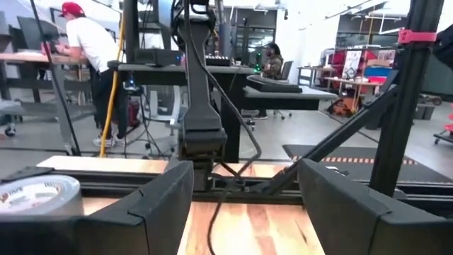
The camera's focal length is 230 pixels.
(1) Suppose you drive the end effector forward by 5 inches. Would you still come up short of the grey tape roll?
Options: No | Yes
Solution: Yes
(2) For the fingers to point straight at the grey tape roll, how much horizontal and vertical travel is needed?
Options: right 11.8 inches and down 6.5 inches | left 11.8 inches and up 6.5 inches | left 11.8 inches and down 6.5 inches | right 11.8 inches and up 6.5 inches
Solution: left 11.8 inches and down 6.5 inches
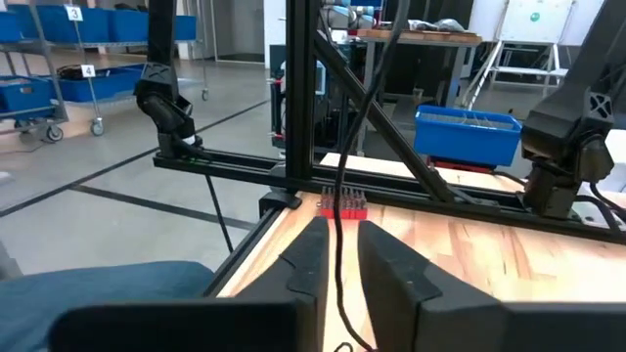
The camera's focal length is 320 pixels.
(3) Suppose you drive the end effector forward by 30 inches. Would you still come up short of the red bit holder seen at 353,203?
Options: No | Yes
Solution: No
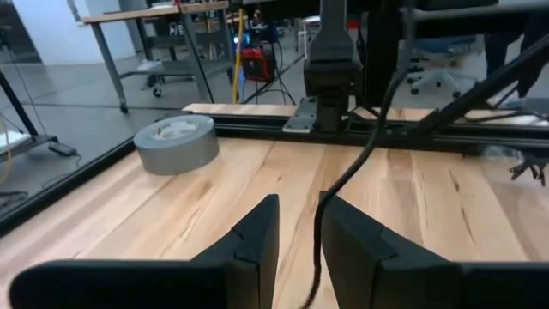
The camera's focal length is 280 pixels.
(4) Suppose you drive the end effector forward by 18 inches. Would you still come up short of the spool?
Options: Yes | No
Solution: No
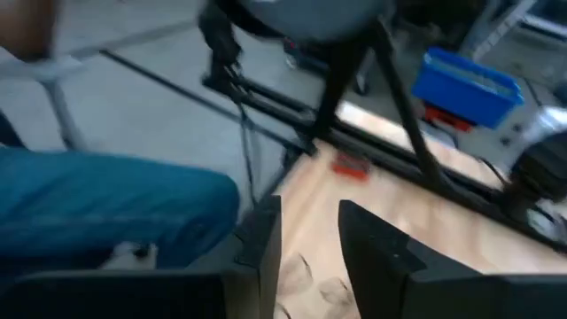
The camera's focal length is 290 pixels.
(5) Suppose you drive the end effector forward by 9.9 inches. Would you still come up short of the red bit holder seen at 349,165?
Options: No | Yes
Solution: Yes
